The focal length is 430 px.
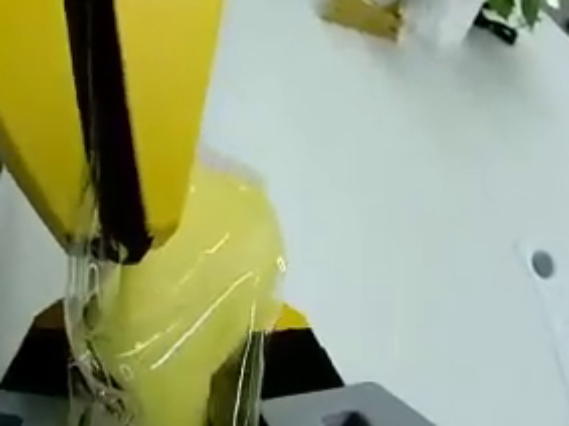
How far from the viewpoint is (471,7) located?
604 mm

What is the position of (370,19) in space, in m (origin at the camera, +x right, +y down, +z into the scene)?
(0.152, -0.297, 0.625)

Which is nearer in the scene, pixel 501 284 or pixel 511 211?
pixel 501 284

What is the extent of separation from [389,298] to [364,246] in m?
0.060

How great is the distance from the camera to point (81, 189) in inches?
2.29

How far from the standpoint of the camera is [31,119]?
2.10 inches

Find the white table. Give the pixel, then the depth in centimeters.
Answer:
(491, 129), 57.6 centimeters

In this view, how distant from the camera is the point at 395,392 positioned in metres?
0.350

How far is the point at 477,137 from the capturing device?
0.559m

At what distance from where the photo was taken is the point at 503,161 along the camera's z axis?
1.778ft

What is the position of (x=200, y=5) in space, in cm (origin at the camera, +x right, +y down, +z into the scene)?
(-1.4, -3.7, 6.9)

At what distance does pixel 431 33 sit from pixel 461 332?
49.5cm

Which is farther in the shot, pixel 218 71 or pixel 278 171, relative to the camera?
pixel 218 71

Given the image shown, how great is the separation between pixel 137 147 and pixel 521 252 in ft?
1.685

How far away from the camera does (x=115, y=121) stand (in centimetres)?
6.2

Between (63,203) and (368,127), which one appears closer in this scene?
(63,203)

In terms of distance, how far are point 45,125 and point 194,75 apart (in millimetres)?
26

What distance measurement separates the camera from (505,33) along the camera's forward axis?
0.738m

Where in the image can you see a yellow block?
(179, 370)
